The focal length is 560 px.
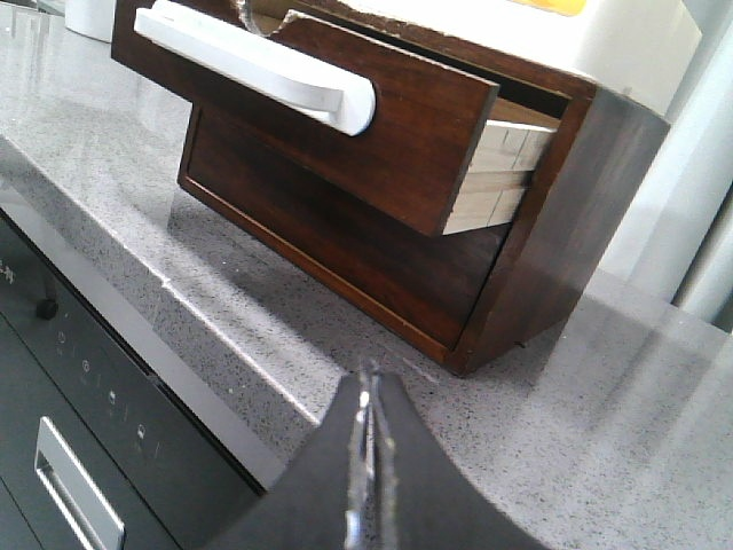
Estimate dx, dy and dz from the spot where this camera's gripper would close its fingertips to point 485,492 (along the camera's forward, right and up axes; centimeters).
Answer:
(18.2, 6.0, -8.9)

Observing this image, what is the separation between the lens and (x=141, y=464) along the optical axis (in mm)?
460

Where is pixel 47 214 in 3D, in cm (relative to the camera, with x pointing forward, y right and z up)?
(49.2, -28.1, 4.2)

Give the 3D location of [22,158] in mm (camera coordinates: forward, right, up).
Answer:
(515, -317, 95)

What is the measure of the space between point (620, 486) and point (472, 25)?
30.1 cm

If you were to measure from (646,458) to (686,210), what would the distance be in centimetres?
46.6

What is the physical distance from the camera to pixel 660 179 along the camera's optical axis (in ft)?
2.464

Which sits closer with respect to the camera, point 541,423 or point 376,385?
point 376,385

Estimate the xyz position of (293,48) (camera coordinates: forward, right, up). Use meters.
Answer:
(0.322, -0.044, 0.123)

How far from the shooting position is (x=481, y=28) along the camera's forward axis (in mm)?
360

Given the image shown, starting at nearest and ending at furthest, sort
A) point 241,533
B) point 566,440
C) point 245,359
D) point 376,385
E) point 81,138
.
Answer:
1. point 241,533
2. point 376,385
3. point 245,359
4. point 566,440
5. point 81,138

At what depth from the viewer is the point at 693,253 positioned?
74.3 centimetres

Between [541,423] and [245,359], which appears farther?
[541,423]

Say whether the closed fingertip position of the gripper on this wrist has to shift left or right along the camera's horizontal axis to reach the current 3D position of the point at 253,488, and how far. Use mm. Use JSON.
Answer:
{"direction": "left", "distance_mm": 77}

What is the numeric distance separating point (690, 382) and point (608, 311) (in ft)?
0.423

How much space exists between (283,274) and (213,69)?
183 mm

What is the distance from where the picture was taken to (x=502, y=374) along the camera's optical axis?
42.2 cm

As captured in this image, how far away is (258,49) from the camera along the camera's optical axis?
0.328 m

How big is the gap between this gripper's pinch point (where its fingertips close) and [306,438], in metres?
0.210

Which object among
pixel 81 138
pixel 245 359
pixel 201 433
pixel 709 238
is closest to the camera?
pixel 245 359

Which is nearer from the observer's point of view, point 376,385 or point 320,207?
point 376,385

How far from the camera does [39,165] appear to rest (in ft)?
1.648

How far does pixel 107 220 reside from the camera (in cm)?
44.7

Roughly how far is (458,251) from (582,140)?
10.2 centimetres

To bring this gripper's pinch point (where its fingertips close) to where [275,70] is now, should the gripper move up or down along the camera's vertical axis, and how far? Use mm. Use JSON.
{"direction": "up", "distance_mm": 130}

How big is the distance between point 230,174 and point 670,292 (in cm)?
60.3

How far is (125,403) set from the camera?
0.466 metres
